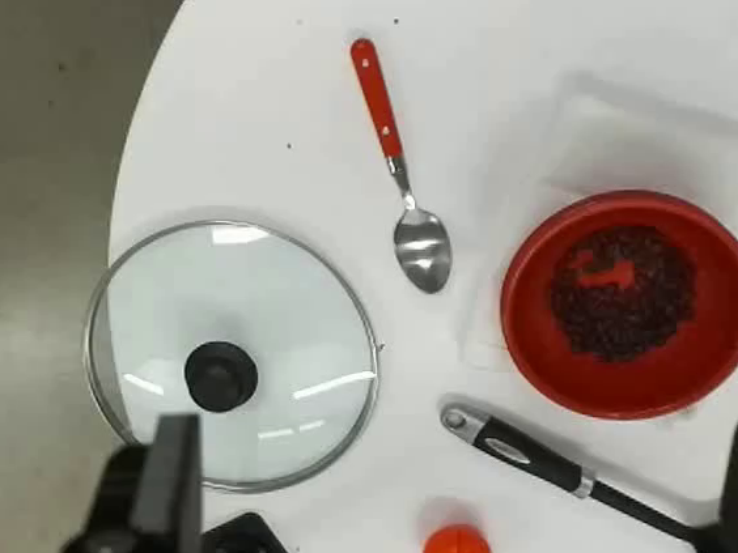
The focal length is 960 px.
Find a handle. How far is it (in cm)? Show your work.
Pixel: (363, 51)
Edge pixels: (359, 39), (395, 160)
Apparent size = √((395 - 359)² + (160 - 39)²) = 126 px
Physical size ≈ 9.0 cm
Depth = focal length · physical size / apparent size = 960 · 9.0 / 126 = 68.6 cm
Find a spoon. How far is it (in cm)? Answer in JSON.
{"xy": [420, 234], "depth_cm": 73.0}
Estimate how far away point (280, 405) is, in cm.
80.2
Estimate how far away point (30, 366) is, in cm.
169.4
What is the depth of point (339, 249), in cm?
74.6
